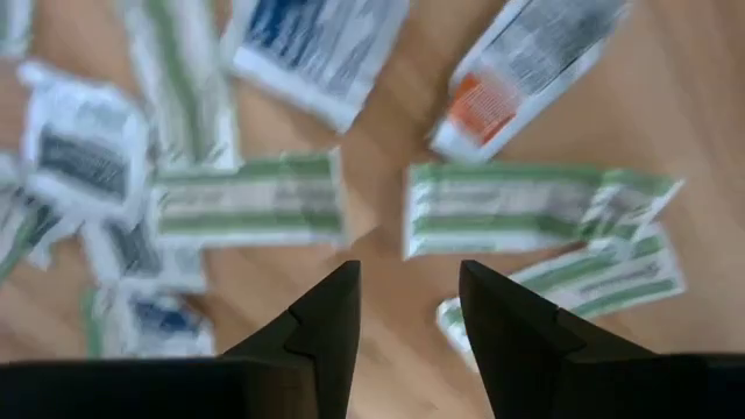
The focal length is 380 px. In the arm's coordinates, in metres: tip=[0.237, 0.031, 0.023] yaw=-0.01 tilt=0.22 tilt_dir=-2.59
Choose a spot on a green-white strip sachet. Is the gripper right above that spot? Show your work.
Green-white strip sachet: at (497, 207)
Going straight down, the gripper lands at: (426, 216)
Gap right in the image ≈ 0.026 m
Gap up in the image ≈ 0.005 m
Image right, in the arm's axes = (cos(yaw), sin(yaw)) = (cos(-0.01), sin(-0.01)) = (1.000, -0.010)
Image up, in the arm's axes = (-sin(yaw), cos(yaw)) = (0.010, 1.000)
Move = gap right × image right + gap up × image up = 0.026 × (1.000, -0.010) + 0.005 × (0.010, 1.000) = (0.026, 0.005) m
Goal = tip + move = (0.237, 0.031) + (0.026, 0.005) = (0.263, 0.036) m
Distance to move = √(0.026² + 0.005²) = 0.026 m
Lined up (within 0.02 m)? 0.026 ≥ 0.02, so no
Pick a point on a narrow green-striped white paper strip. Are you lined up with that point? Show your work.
Narrow green-striped white paper strip: at (171, 30)
Going straight down, the gripper lands at: (426, 216)
Gap right in the image ≈ -0.086 m
Gap up in the image ≈ 0.062 m
Image right, in the arm's axes = (cos(yaw), sin(yaw)) = (cos(-0.01), sin(-0.01)) = (1.000, -0.010)
Image up, in the arm's axes = (-sin(yaw), cos(yaw)) = (0.010, 1.000)
Move = gap right × image right + gap up × image up = -0.086 × (1.000, -0.010) + 0.062 × (0.010, 1.000) = (-0.085, 0.063) m
Goal = tip + move = (0.237, 0.031) + (-0.085, 0.063) = (0.152, 0.094) m
Distance to move = √((-0.085)² + 0.063²) = 0.106 m
Lined up (within 0.02 m)? 0.106 ≥ 0.02, so no
